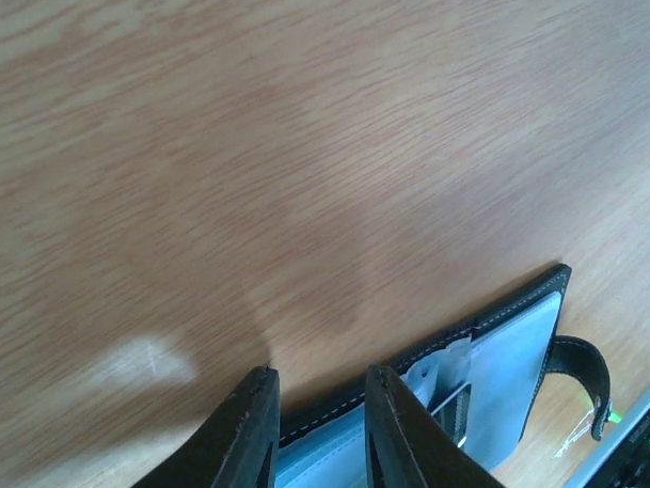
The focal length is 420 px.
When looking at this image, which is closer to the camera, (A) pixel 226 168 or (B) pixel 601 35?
(A) pixel 226 168

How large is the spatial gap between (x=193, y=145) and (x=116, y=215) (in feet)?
0.053

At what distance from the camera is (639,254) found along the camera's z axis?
21.4 centimetres

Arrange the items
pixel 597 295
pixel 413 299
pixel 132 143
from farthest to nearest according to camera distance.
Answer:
pixel 597 295 → pixel 413 299 → pixel 132 143

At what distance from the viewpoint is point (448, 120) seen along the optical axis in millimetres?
97

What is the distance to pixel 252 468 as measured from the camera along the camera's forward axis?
0.073 meters

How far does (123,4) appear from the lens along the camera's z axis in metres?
0.054

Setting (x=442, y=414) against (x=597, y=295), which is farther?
(x=597, y=295)

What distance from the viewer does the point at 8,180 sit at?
0.178 feet

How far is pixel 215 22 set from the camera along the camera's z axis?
0.061 meters

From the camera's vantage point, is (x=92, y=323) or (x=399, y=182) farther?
(x=399, y=182)

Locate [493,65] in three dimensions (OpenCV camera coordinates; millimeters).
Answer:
(40, -42, 98)

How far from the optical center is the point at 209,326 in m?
0.082

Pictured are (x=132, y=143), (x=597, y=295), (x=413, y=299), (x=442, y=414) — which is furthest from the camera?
(x=597, y=295)

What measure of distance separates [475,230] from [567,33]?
5.6 centimetres

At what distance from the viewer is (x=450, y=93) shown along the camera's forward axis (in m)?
0.094

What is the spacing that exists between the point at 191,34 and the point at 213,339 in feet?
0.180

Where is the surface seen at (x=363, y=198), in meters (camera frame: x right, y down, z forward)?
(0.008, -0.010, 0.091)

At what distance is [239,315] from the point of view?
85mm

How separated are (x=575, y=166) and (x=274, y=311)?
11.4cm

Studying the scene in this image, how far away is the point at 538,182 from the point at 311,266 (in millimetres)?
83

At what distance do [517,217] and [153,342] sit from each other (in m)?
0.110

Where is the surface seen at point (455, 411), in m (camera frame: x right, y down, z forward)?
(0.045, 0.058, 0.146)
